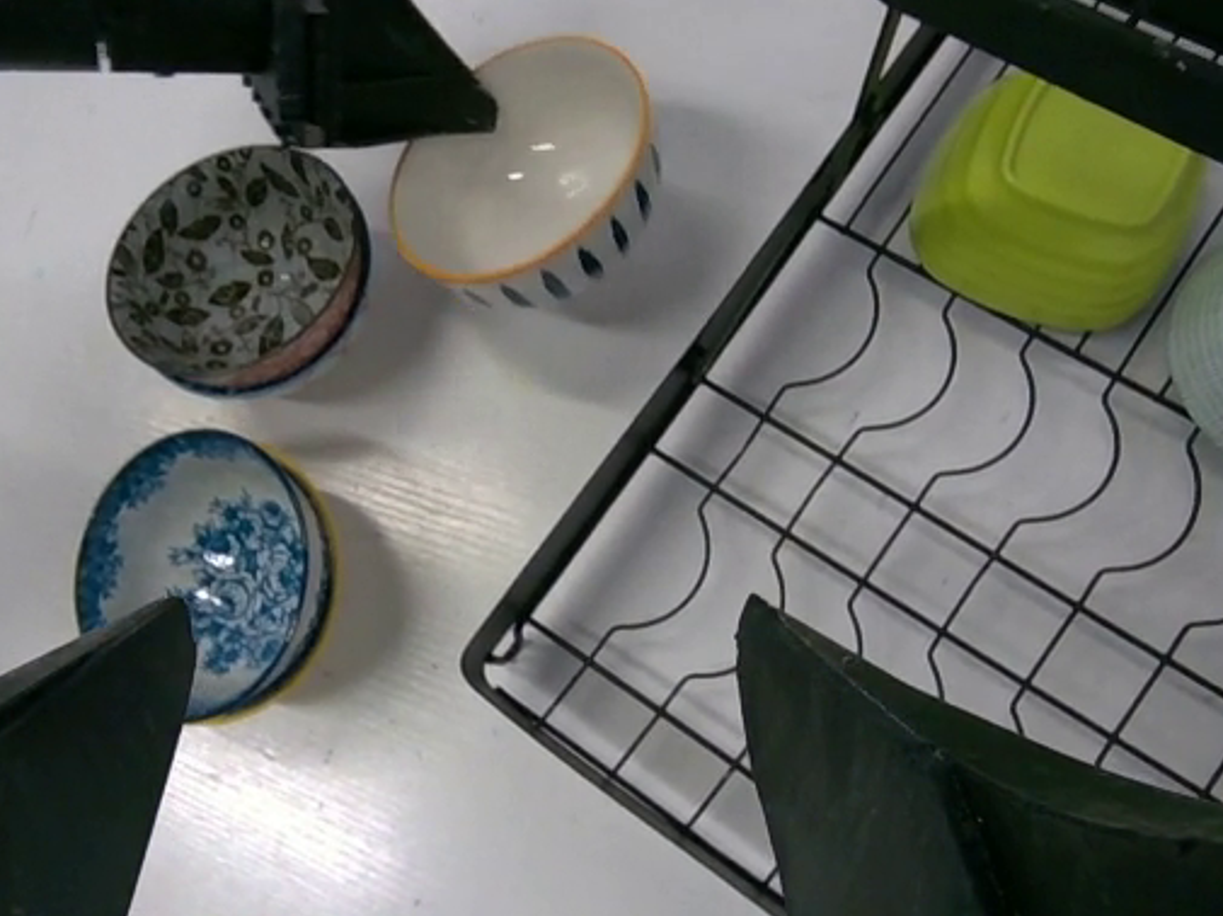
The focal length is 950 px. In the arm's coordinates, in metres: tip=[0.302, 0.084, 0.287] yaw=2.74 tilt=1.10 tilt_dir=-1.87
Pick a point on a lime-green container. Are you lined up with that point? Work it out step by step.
Lime-green container: pixel (1052, 197)
Where the gripper would land if lowered straight down: (605, 682)
Error right in the picture ≈ 0.174 m
Error up in the picture ≈ 0.175 m
Picture right, in the arm's axes = (cos(yaw), sin(yaw)) = (cos(2.74), sin(2.74)) = (-0.920, 0.391)
Picture up, in the arm's axes = (-sin(yaw), cos(yaw)) = (-0.391, -0.920)
Move = error right × picture right + error up × picture up = 0.174 × (-0.920, 0.391) + 0.175 × (-0.391, -0.920) = (-0.229, -0.093) m
Goal = tip + move = (0.302, 0.084) + (-0.229, -0.093) = (0.073, -0.009) m
Distance to move = √((-0.229)² + (-0.093)²) = 0.247 m
Lined up (within 0.02 m)? 0.247 ≥ 0.02, so no
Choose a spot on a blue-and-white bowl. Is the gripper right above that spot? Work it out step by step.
Blue-and-white bowl: pixel (204, 565)
Where the gripper would land if lowered straight down: (605, 682)
Error right in the picture ≈ -0.181 m
Error up in the picture ≈ 0.052 m
Picture right, in the arm's axes = (cos(yaw), sin(yaw)) = (cos(2.74), sin(2.74)) = (-0.920, 0.391)
Picture up, in the arm's axes = (-sin(yaw), cos(yaw)) = (-0.391, -0.920)
Move = error right × picture right + error up × picture up = -0.181 × (-0.920, 0.391) + 0.052 × (-0.391, -0.920) = (0.146, -0.119) m
Goal = tip + move = (0.302, 0.084) + (0.146, -0.119) = (0.448, -0.035) m
Distance to move = √(0.146² + (-0.119)²) = 0.188 m
Lined up (within 0.02 m)? 0.188 ≥ 0.02, so no
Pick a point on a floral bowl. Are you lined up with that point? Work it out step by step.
Floral bowl: pixel (238, 265)
Where the gripper would land if lowered straight down: (605, 682)
Error right in the picture ≈ -0.171 m
Error up in the picture ≈ 0.197 m
Picture right, in the arm's axes = (cos(yaw), sin(yaw)) = (cos(2.74), sin(2.74)) = (-0.920, 0.391)
Picture up, in the arm's axes = (-sin(yaw), cos(yaw)) = (-0.391, -0.920)
Move = error right × picture right + error up × picture up = -0.171 × (-0.920, 0.391) + 0.197 × (-0.391, -0.920) = (0.080, -0.248) m
Goal = tip + move = (0.302, 0.084) + (0.080, -0.248) = (0.382, -0.164) m
Distance to move = √(0.080² + (-0.248)²) = 0.261 m
Lined up (within 0.02 m)? 0.261 ≥ 0.02, so no
